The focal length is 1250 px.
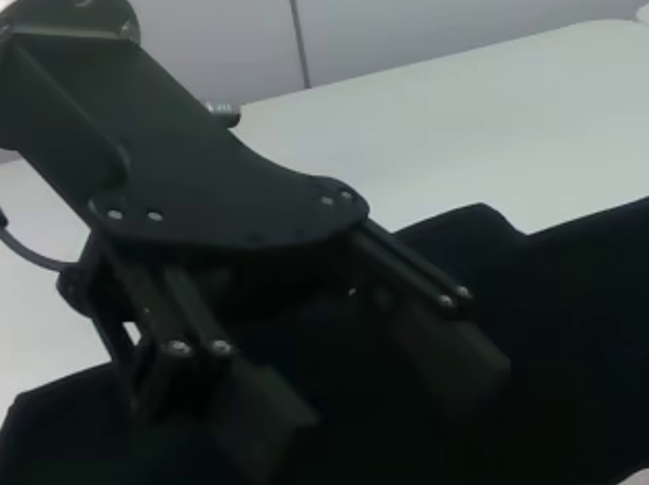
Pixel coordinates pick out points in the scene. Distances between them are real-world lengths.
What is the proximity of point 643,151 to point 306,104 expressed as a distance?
0.23 meters

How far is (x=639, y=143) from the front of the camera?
624 millimetres

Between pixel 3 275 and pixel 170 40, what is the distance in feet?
0.83

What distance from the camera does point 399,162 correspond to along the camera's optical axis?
655mm

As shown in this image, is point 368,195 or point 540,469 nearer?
point 540,469

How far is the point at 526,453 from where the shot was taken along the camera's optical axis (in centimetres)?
40.5

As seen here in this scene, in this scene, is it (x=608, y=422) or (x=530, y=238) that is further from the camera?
(x=530, y=238)

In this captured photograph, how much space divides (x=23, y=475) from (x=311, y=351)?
4.38 inches

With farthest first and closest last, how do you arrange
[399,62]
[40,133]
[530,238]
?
1. [399,62]
2. [530,238]
3. [40,133]

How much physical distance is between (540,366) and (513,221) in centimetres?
13.3

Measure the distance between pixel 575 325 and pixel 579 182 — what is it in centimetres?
14.4

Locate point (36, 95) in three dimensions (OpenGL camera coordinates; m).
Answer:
(-0.085, 0.044, -0.383)

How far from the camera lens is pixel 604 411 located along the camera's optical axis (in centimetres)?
41.8

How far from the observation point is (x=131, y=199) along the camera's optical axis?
34.6 centimetres

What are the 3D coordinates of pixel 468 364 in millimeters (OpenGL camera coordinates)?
(40, -34, -350)

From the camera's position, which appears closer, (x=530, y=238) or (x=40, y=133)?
(x=40, y=133)

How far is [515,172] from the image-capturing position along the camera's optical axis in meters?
0.62

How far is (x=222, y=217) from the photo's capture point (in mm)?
350

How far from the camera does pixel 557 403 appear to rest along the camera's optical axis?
0.43 metres

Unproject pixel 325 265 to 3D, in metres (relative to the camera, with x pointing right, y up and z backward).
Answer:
(0.000, -0.007, -0.363)

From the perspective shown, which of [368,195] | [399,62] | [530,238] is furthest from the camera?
[399,62]

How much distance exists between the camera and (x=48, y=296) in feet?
1.90

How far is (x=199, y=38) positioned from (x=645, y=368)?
1.505ft
